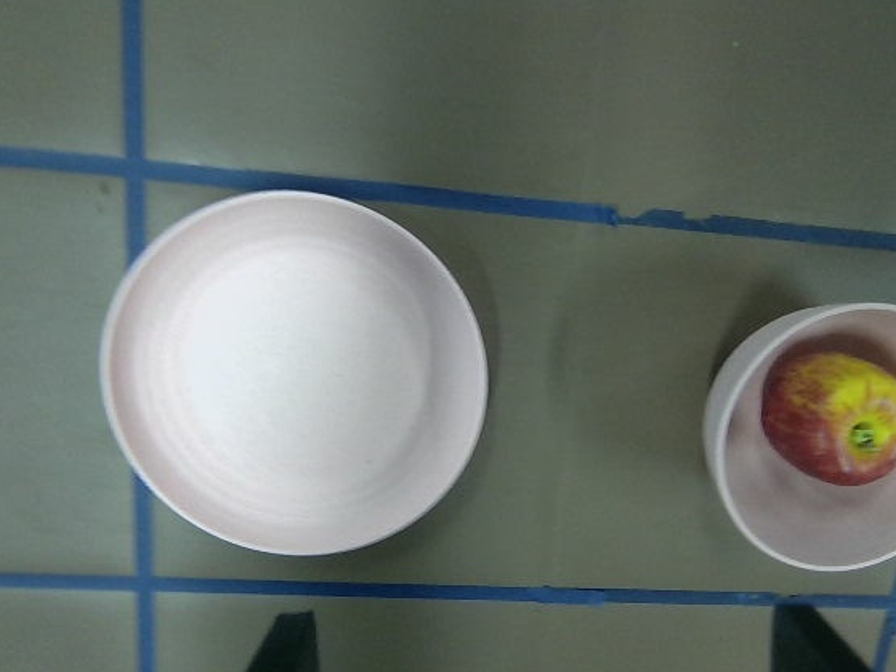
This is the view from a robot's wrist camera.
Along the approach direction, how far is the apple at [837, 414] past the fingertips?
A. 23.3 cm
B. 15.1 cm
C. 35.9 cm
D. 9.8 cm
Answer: A.
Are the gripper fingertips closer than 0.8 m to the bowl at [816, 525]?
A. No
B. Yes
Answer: B.
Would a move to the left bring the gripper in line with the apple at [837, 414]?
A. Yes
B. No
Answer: B.
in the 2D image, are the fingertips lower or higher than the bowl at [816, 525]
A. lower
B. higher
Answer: A.
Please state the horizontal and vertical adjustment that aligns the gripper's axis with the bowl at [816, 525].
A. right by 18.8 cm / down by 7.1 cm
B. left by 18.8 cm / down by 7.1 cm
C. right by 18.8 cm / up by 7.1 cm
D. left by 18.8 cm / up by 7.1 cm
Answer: A.
